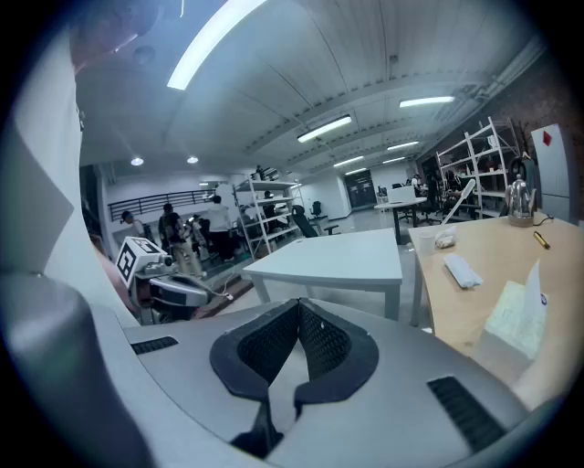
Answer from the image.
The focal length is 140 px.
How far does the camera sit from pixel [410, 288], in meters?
About 1.198 m
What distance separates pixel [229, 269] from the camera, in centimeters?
About 262.8 cm
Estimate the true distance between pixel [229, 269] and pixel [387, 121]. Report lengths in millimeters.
About 5418 mm
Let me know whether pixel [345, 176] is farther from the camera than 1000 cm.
Nope
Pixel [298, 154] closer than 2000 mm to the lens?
Nope
